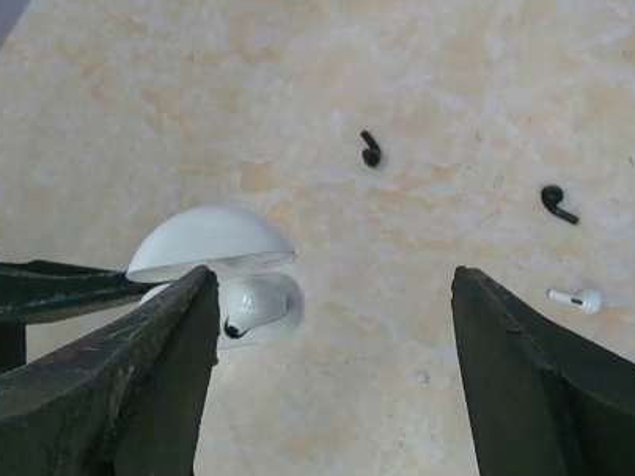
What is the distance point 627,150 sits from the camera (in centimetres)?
41.1

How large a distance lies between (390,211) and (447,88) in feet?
0.345

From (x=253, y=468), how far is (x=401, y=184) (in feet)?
0.747

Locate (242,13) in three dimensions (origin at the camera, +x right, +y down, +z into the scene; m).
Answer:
(-0.066, -0.200, 0.538)

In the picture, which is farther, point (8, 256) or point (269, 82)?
point (8, 256)

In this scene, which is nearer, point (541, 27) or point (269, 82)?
point (541, 27)

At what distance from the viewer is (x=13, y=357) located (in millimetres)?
221

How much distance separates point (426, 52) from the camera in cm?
47.4

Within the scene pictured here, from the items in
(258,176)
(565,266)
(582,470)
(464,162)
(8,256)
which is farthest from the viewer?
(8,256)

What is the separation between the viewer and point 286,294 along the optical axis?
7.18 inches

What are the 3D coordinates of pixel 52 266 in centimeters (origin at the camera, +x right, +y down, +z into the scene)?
(-8.1, 0.8, 19.4)

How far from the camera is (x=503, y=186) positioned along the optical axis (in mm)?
433

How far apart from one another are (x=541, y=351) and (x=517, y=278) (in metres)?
0.340

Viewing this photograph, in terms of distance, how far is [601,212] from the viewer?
0.408 m

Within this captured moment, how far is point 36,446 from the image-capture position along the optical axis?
0.207ft

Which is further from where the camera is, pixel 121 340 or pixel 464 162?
pixel 464 162

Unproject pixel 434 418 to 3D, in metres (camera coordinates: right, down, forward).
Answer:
(0.078, 0.119, 0.414)

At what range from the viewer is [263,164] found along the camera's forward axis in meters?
0.497

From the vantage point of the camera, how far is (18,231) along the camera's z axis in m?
0.558

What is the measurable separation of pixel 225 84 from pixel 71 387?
0.475 m

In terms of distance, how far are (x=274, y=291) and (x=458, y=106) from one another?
323 millimetres

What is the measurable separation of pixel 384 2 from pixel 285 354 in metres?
0.293

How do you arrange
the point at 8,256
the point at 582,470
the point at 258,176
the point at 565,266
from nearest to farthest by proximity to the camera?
the point at 582,470
the point at 565,266
the point at 258,176
the point at 8,256
